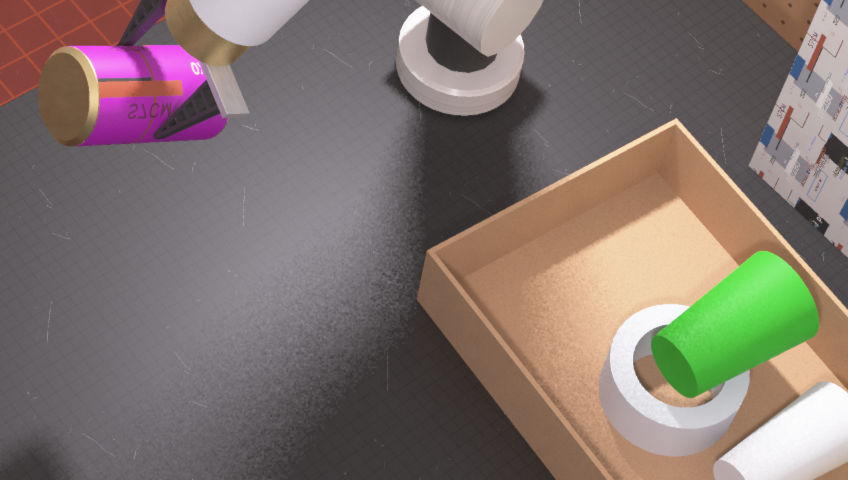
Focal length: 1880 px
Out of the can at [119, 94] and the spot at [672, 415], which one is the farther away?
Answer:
the spot at [672, 415]
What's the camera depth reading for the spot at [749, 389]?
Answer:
around 1.54m
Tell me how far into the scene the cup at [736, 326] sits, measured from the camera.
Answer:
around 1.44m
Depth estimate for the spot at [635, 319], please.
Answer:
around 1.51m
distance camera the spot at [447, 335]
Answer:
around 1.54m
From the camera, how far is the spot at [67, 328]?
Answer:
around 1.51m
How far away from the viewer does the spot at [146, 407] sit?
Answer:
around 1.48m
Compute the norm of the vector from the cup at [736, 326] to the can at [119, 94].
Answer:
around 0.51m
